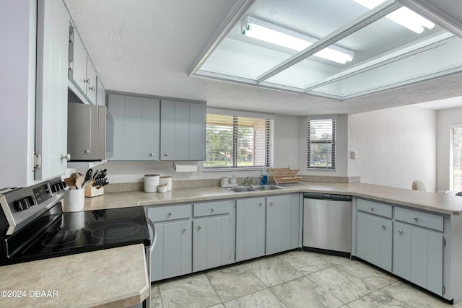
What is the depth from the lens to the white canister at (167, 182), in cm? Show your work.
Opposite edges: (167, 175), (167, 191)
Actual size parallel to the image plane ≈ 19.3 cm
Size in the image = 191 - 175 = 16 px
Focal length ≈ 210 px
Depth = focal length × actual size / size in the image = 210 × 19.3 / 16 = 253.3 cm
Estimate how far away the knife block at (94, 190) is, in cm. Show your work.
Opposite edges: (85, 191), (104, 191)
Actual size parallel to the image plane ≈ 20.7 cm
Size in the image = 104 - 85 = 19 px
Depth = focal length × actual size / size in the image = 210 × 20.7 / 19 = 228.8 cm
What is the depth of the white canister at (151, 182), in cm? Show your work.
Opposite edges: (151, 174), (151, 192)
Actual size parallel to the image plane ≈ 23.0 cm
Size in the image = 192 - 174 = 18 px
Depth = focal length × actual size / size in the image = 210 × 23.0 / 18 = 268.3 cm
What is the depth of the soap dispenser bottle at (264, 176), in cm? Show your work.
Opposite edges: (265, 165), (264, 185)
Actual size parallel to the image plane ≈ 31.1 cm
Size in the image = √((265 - 264)² + (185 - 165)²) = 20 px
Depth = focal length × actual size / size in the image = 210 × 31.1 / 20 = 326.6 cm
